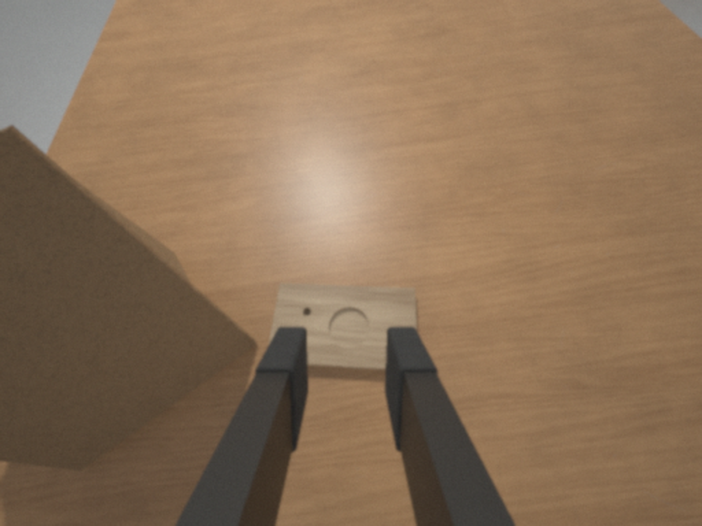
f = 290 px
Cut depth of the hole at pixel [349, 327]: 0.4cm
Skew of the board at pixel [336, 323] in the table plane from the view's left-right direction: 4 deg
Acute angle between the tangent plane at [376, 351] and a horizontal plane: 0 deg
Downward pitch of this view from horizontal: 65 deg
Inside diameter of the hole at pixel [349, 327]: 3.3cm
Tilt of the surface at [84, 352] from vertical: 20 deg
